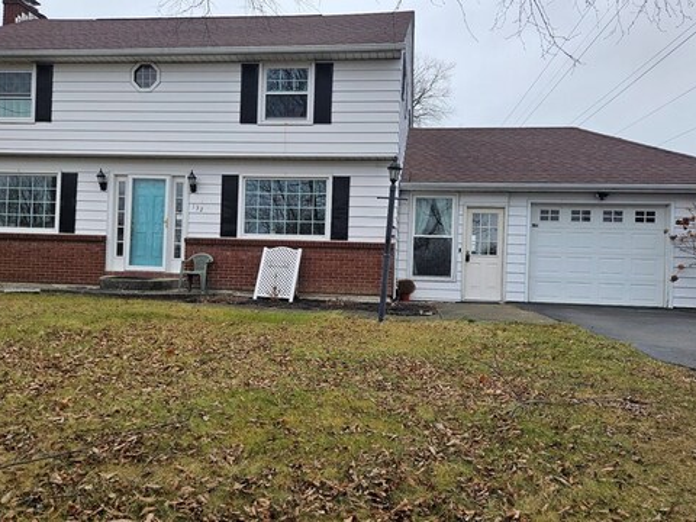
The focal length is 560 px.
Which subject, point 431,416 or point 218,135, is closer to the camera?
point 431,416

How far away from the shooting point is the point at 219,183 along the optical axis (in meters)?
11.3

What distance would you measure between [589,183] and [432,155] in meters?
3.56

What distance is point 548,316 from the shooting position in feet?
30.5

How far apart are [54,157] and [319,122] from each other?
5.49 metres

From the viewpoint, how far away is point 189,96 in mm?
11259

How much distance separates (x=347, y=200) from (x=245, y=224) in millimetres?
2110

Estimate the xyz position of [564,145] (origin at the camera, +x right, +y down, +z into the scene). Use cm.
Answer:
(531, -282, 1363)

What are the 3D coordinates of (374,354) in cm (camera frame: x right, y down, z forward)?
(26, 89, 535)

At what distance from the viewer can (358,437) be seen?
10.6ft

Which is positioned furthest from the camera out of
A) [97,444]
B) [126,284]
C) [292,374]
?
[126,284]

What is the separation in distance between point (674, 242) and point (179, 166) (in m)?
10.2

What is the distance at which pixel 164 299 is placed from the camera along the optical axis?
1000 centimetres

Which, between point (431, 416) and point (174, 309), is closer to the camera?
point (431, 416)

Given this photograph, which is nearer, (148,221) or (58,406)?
(58,406)

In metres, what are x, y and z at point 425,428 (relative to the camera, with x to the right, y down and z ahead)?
(0.47, 1.02, 3.42)

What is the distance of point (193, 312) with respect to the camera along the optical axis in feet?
25.6

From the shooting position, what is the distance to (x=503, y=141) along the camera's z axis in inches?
560

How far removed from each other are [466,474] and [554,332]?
4747 millimetres

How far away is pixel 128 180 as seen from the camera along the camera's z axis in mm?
11554

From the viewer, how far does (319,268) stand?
1093 cm

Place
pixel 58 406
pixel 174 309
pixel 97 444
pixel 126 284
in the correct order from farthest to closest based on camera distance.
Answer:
pixel 126 284 → pixel 174 309 → pixel 58 406 → pixel 97 444

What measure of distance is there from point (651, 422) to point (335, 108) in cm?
853
